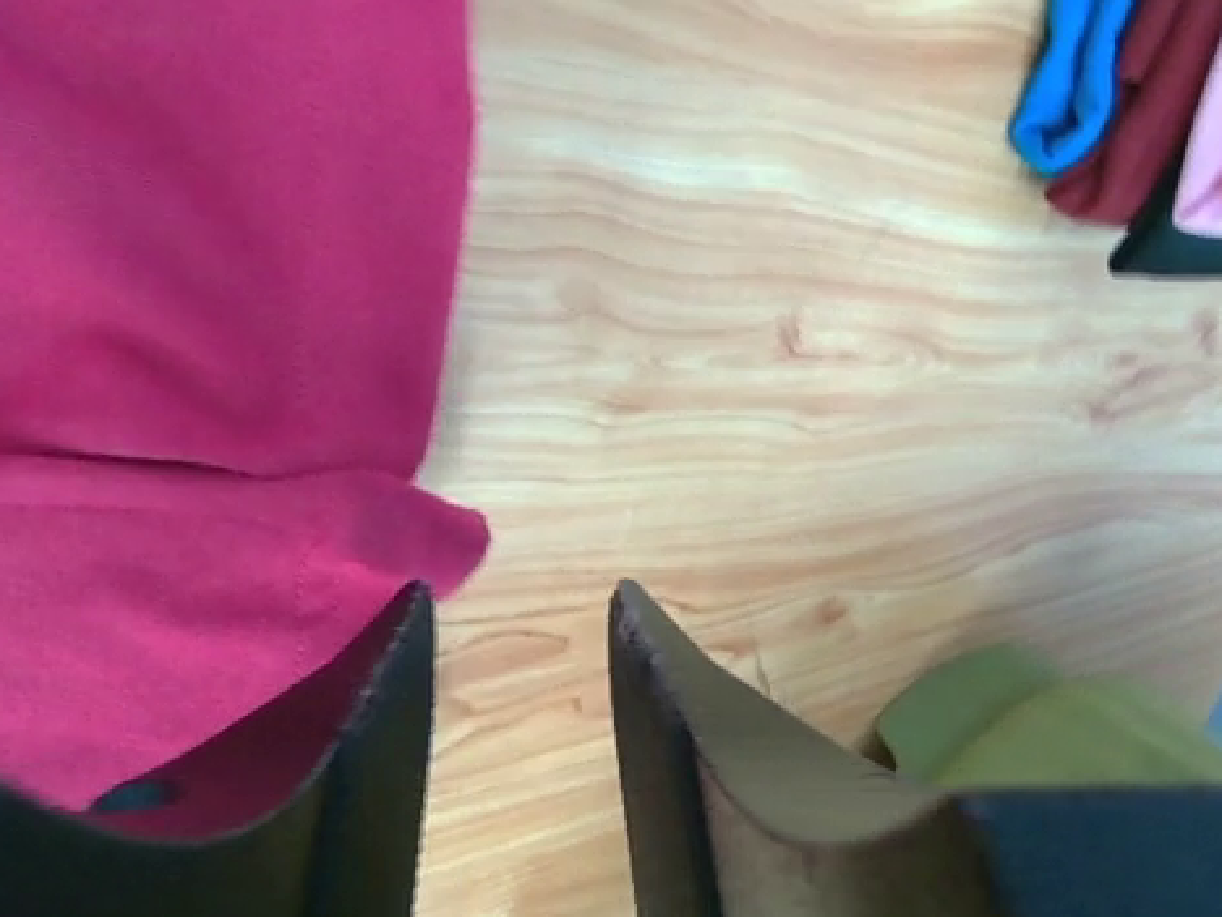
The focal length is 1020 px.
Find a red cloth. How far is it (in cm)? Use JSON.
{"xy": [1176, 30], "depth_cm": 18.6}
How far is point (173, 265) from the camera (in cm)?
13.6
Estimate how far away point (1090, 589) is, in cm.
31.7
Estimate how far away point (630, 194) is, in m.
0.17
